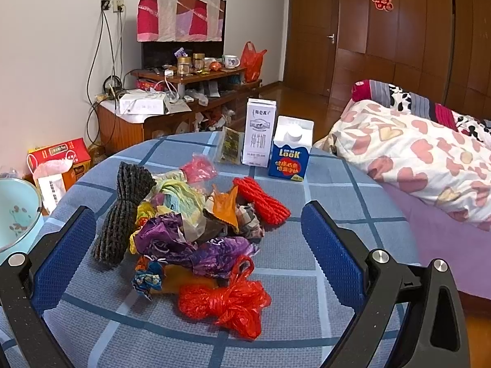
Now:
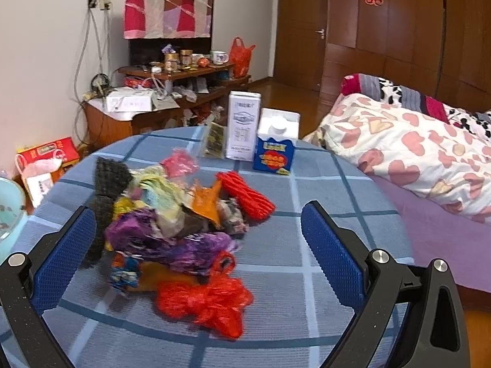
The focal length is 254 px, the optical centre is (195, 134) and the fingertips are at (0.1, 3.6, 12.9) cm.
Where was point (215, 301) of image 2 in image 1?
[235, 303]
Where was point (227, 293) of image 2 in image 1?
[247, 295]
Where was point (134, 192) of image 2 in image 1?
[156, 197]
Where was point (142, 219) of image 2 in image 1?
[168, 224]
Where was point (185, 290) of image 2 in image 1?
[207, 292]
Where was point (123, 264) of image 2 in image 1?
[145, 267]
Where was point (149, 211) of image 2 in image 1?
[175, 216]
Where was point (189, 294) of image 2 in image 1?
[211, 296]
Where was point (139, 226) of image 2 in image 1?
[166, 231]
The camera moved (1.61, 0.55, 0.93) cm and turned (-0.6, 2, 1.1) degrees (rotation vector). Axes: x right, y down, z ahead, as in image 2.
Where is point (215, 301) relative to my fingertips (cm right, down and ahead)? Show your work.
In image 1: (235, 303)
Lens distortion: too large to triangulate
Depth by eye ≈ 19.0 cm
Right of the camera ≈ 1.8 cm
Down from the camera ≈ 14.9 cm
Offset = (right, down, depth) − fingertips = (1.8, 14.9, 19.0) − (0.1, 3.6, 12.9) = (1.7, 11.3, 6.1) cm
Is that point where the fingertips would close? no
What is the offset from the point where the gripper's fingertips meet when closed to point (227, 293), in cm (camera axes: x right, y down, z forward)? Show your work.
In image 1: (247, 295)
Lens distortion: too large to triangulate
Depth by eye ≈ 19.1 cm
Right of the camera ≈ 2.8 cm
Down from the camera ≈ 14.0 cm
Offset = (right, down, depth) − fingertips = (2.8, 14.0, 19.1) − (0.1, 3.6, 12.9) = (2.7, 10.4, 6.2) cm
Is that point where the fingertips would close? no
